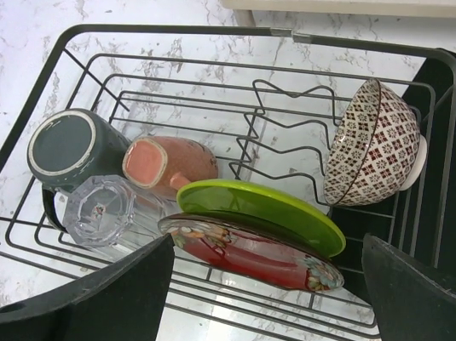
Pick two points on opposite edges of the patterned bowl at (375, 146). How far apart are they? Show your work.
True size ≈ 9.3 cm
Edge pixels: (352, 205), (402, 99)
Size in the image = √((402 − 352)² + (205 − 99)²) = 117 px
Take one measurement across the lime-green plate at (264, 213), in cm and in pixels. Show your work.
True size ≈ 12.7 cm
Edge pixels: (185, 187), (345, 237)
Size in the image = √((345 − 185)² + (237 − 187)²) = 168 px
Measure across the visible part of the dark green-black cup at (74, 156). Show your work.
True size ≈ 8.9 cm
Edge pixels: (41, 189), (109, 124)
Size in the image = √((109 − 41)² + (189 − 124)²) = 94 px
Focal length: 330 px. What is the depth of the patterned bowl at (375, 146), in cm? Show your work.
Depth = focal length × true size ÷ size in the image = 330 × 9.3 ÷ 117 = 26.2 cm
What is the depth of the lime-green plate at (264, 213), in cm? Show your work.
Depth = focal length × true size ÷ size in the image = 330 × 12.7 ÷ 168 = 24.9 cm
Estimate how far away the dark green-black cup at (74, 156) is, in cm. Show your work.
Depth = focal length × true size ÷ size in the image = 330 × 8.9 ÷ 94 = 31.2 cm
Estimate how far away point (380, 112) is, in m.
0.246
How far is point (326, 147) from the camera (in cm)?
38.8
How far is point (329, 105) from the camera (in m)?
0.405
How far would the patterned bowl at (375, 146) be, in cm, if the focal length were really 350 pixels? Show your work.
Depth = focal length × true size ÷ size in the image = 350 × 9.3 ÷ 117 = 27.8 cm
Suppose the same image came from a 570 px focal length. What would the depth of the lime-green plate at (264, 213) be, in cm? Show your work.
Depth = focal length × true size ÷ size in the image = 570 × 12.7 ÷ 168 = 43.1 cm
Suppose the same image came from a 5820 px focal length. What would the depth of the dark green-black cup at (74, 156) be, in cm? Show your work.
Depth = focal length × true size ÷ size in the image = 5820 × 8.9 ÷ 94 = 551.0 cm
